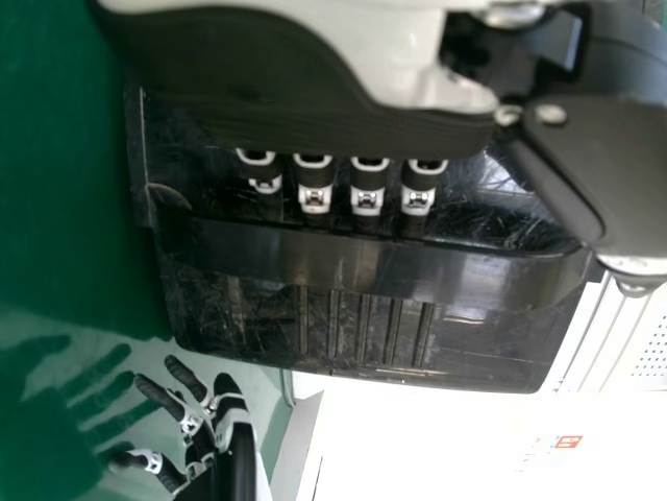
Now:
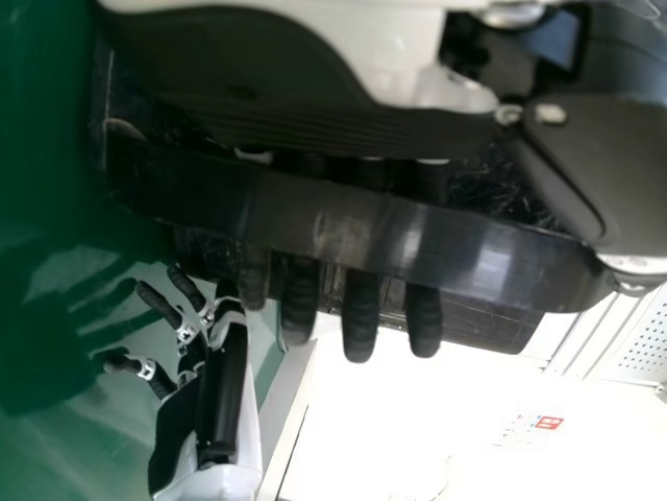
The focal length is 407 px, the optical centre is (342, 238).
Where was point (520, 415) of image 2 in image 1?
[539, 439]
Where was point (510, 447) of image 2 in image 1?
[531, 470]
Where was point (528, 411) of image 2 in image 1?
[546, 433]
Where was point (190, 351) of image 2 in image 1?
[195, 441]
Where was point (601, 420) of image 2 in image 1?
[620, 430]
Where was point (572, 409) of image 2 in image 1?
[589, 426]
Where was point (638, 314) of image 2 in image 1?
[644, 322]
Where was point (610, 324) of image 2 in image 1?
[617, 336]
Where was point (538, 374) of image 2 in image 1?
[551, 396]
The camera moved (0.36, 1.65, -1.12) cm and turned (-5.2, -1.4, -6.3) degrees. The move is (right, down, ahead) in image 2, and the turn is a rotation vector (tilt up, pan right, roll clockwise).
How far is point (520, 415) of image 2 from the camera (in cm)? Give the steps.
Same point in image 1: (539, 439)
Lens distortion: too large to triangulate
Estimated depth ≈ 69.8 cm
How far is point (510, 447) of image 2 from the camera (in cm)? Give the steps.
Same point in image 1: (531, 470)
Lens distortion: too large to triangulate
Estimated depth ≈ 75.3 cm
